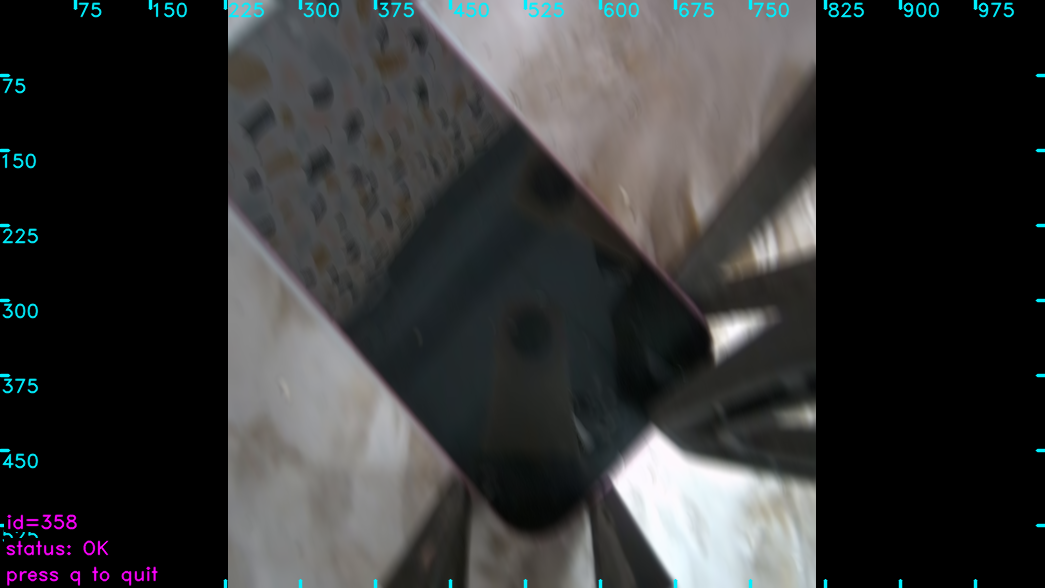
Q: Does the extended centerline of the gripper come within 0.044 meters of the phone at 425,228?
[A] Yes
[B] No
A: [B]
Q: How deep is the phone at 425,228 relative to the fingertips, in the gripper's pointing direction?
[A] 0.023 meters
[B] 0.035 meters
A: [B]
